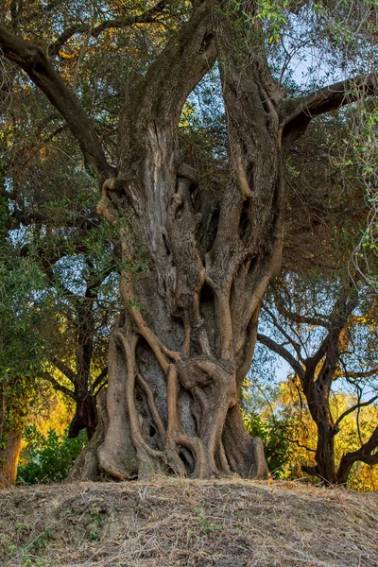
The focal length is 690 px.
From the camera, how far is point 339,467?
15.2 m

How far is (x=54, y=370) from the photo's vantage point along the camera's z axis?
42.0ft

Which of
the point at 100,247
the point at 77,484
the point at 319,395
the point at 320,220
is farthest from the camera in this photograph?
the point at 319,395

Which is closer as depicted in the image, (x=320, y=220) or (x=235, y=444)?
(x=235, y=444)

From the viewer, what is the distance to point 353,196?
35.7 feet

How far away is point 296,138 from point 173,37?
236cm

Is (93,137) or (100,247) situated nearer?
(100,247)

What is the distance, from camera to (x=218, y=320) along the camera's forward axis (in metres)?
8.39

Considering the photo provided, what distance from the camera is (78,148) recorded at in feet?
37.8

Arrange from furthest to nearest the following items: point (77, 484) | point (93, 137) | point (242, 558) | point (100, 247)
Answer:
point (93, 137) > point (100, 247) > point (77, 484) > point (242, 558)

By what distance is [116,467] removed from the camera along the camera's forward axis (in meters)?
7.33

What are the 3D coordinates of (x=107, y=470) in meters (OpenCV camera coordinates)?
(-0.86, 1.97, 7.24)

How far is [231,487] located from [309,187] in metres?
6.38

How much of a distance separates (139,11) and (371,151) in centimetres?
719

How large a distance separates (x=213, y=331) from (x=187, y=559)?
12.5 ft

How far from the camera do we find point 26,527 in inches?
227

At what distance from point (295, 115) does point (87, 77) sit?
14.3ft

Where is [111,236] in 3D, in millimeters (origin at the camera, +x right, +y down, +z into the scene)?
(-979, -587, 8602)

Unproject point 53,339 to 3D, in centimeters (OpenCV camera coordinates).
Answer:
(-207, 86, 1048)

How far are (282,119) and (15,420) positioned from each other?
6925mm

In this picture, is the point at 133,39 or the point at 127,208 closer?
the point at 127,208

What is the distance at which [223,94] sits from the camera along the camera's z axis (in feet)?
30.8

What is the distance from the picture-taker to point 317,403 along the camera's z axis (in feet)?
49.6
